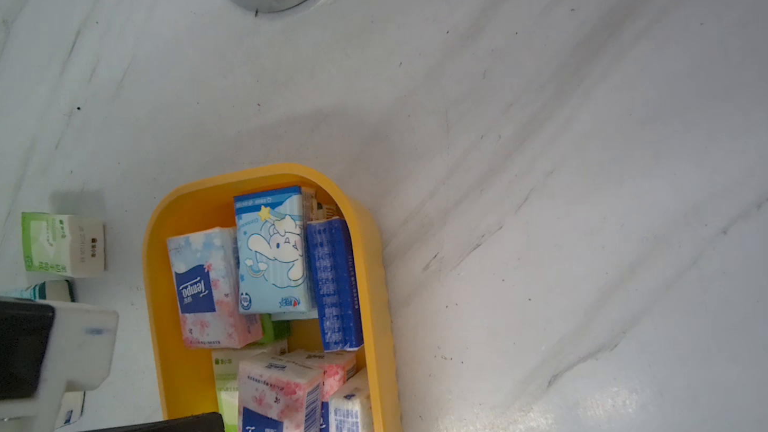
Planning a pinch grasp on the boxed green packet at <62, 240>: how wide is it? -> About 50mm, judging by the image.
real length of the boxed green packet at <62, 240>? -> I'd guess 72mm.
The cartoon elephant or the boxed green packet at <62, 240>: which one is nearer the camera? -> That's the cartoon elephant.
